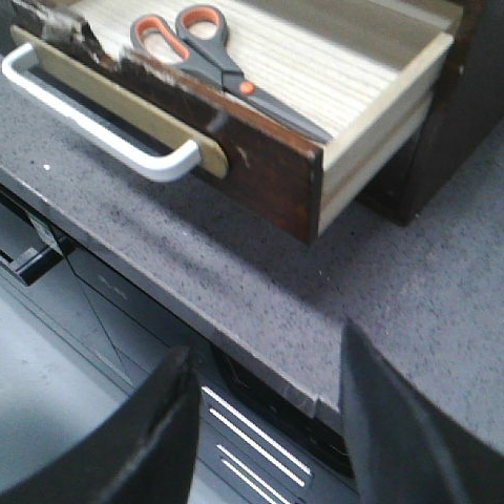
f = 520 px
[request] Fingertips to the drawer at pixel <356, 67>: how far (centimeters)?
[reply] 32.5 cm
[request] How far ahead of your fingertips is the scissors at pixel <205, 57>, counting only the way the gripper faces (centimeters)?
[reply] 31.9 cm
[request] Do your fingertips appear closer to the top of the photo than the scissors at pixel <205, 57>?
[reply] nope
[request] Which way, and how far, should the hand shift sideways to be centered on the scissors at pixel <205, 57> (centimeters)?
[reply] left by 4.8 cm
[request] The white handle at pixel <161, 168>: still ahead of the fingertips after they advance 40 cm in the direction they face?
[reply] nope
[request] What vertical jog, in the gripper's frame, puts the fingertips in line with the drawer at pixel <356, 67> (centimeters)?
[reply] up by 5.5 cm
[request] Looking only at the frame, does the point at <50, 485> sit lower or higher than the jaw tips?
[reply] lower
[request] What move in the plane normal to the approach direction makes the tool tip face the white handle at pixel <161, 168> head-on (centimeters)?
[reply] left by 6.1 cm; up by 0.6 cm
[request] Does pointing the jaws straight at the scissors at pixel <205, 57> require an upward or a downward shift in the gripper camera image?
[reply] up
